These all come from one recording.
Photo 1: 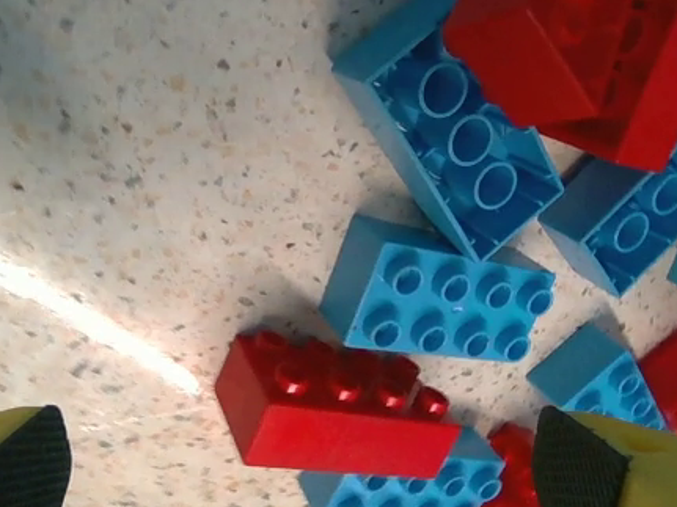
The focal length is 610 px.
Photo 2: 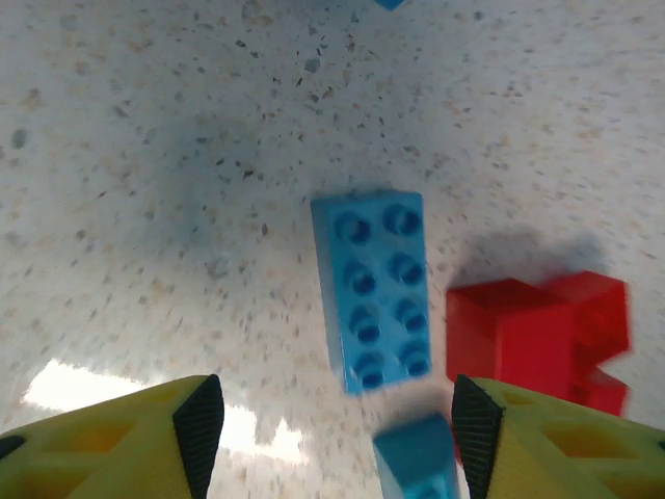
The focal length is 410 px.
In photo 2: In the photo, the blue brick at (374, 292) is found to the right of the gripper.
